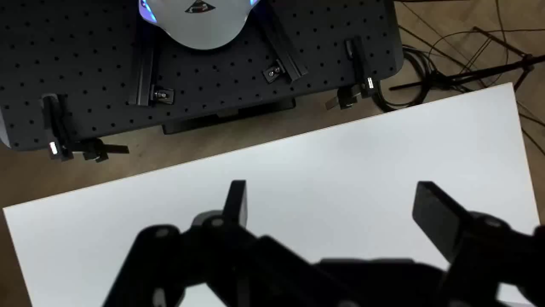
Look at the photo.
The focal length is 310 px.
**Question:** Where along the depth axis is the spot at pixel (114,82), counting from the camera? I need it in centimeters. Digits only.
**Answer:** 50.9

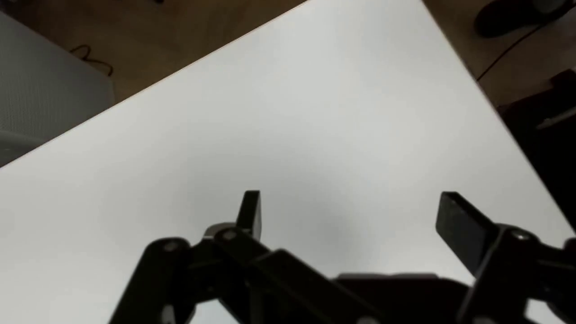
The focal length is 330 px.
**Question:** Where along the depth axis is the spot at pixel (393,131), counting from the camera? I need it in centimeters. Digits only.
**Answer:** 38.5

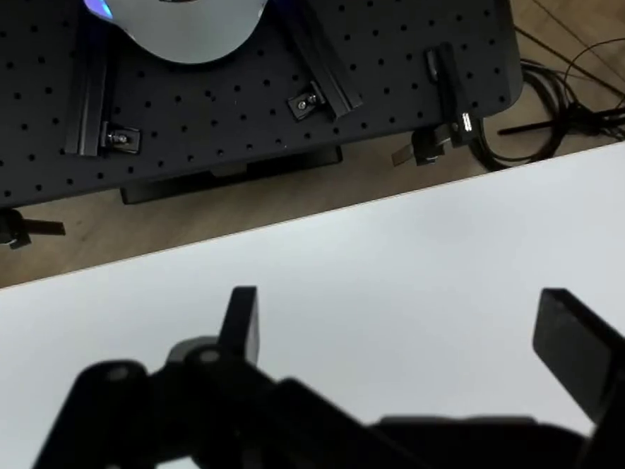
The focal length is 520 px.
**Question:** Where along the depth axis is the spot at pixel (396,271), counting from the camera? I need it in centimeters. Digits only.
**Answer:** 73.6

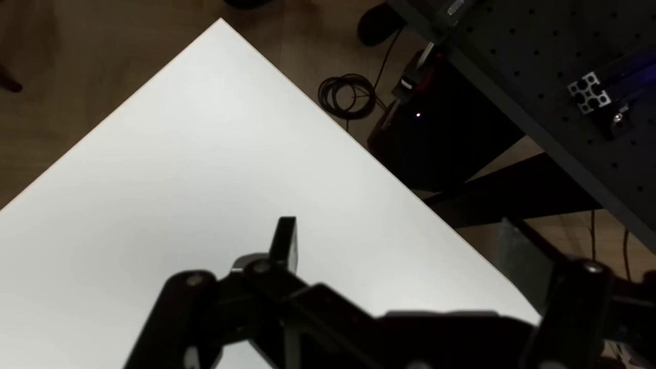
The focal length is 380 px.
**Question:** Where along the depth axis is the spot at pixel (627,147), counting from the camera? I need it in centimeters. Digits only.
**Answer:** 34.4

